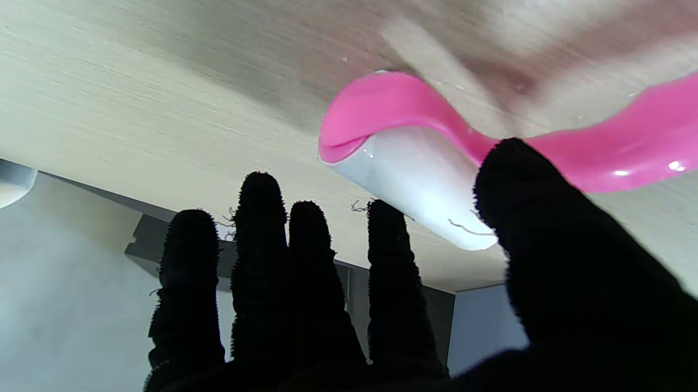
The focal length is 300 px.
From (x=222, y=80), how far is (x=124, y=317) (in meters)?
0.419

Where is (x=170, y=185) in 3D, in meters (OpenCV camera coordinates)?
(-0.166, -0.015, 0.293)

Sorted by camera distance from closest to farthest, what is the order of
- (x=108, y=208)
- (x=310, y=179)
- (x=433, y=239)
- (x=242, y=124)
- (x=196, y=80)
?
(x=196, y=80) < (x=242, y=124) < (x=310, y=179) < (x=433, y=239) < (x=108, y=208)

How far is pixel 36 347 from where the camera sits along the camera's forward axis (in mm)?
353

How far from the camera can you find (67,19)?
0.419ft

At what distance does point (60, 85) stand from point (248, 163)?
0.116 meters

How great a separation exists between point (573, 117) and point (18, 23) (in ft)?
0.827

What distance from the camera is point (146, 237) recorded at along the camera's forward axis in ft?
1.491

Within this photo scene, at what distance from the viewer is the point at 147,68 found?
147 mm

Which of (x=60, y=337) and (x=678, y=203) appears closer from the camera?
(x=678, y=203)

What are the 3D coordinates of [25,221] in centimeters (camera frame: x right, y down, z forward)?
(-39.3, 2.5, 36.6)

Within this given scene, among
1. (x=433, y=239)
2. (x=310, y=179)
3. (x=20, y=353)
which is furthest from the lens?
(x=20, y=353)

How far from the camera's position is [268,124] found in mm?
171

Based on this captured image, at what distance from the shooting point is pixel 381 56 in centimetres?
11.6

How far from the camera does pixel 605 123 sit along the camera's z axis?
12.0 centimetres

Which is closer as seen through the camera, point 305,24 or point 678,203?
point 305,24

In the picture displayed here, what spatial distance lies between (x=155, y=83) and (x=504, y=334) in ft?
1.317

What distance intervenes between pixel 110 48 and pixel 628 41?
0.206 metres

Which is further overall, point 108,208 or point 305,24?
point 108,208

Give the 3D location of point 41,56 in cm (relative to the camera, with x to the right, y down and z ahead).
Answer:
(-15.7, -7.6, 15.4)

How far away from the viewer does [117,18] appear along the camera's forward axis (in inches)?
4.82

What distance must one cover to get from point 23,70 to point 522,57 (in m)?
0.256

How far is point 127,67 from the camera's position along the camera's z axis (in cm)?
14.9
